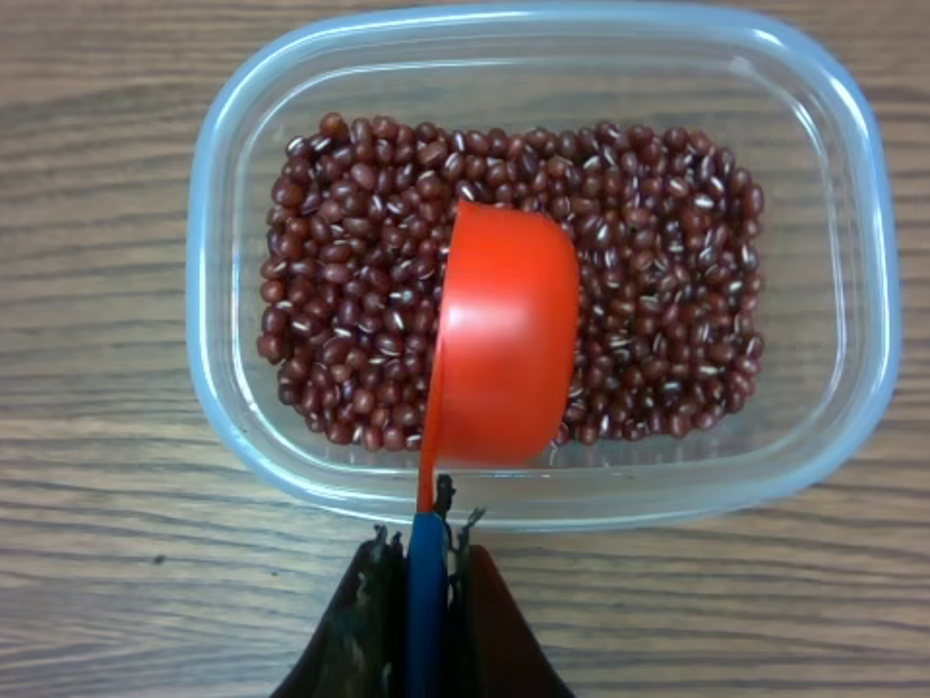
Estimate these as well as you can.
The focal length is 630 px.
Question: Grasp planning: width of the orange scoop? Answer in a sentence.
Answer: The width across the orange scoop works out to 2.9 cm.

Question: Quick question, how long is the orange scoop? Answer in a sentence.
Answer: Judging from the image, the orange scoop is about 5.5 cm long.

Question: Which is the closer of the two, the bowl near (421, 68) or the orange scoop? Answer in a sentence.
Answer: Between the bowl near (421, 68) and the orange scoop, the lens is nearest to the orange scoop.

